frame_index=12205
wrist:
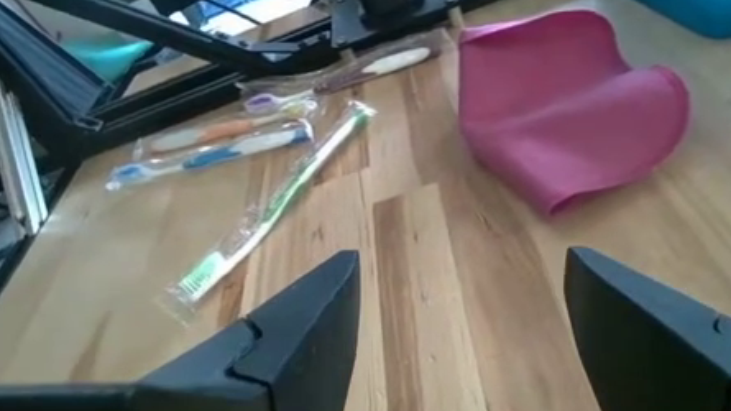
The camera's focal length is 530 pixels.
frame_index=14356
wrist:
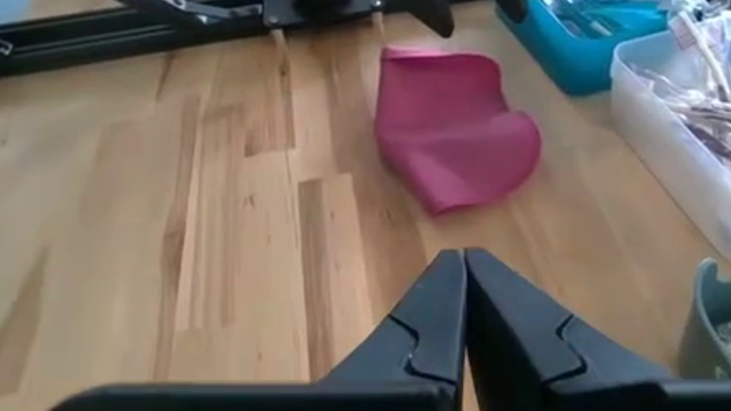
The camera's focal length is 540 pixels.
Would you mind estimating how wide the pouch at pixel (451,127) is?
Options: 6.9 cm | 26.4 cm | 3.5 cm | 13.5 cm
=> 13.5 cm
